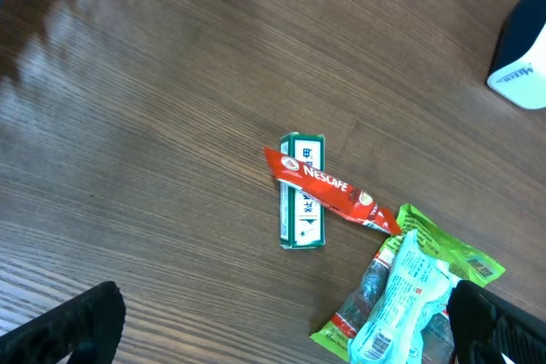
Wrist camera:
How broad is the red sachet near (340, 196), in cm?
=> 2.7 centimeters
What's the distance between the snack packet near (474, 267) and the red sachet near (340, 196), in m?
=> 0.178 meters
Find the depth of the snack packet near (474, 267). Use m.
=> 0.341 meters
